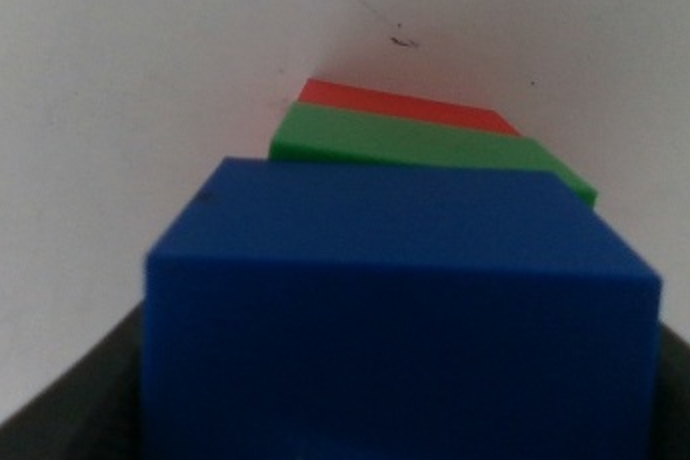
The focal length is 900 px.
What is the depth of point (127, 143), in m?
0.234
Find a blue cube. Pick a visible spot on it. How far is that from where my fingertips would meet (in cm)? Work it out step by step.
Where the fingertips would meet: at (376, 376), depth ≈ 11.9 cm
Blue cube: at (405, 309), depth ≈ 8.8 cm
Ahead = object depth − fingertip depth = 8.8 − 11.9 = -3.1 cm
Right of the fingertips ≈ 0.1 cm
Down from the fingertips ≈ -1.5 cm
Straight-line distance = √(ahead² + right² + down²) = √((-3.1)² + 0.1² + (-1.5)²) = 3.4 cm
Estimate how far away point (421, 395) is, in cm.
8.9
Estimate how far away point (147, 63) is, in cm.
23.1
